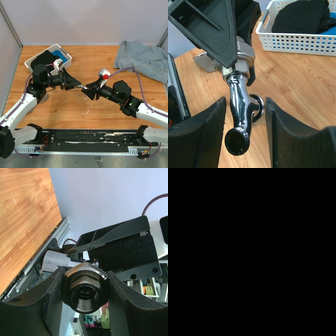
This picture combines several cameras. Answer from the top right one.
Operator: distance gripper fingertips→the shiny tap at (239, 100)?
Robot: 2.2 centimetres
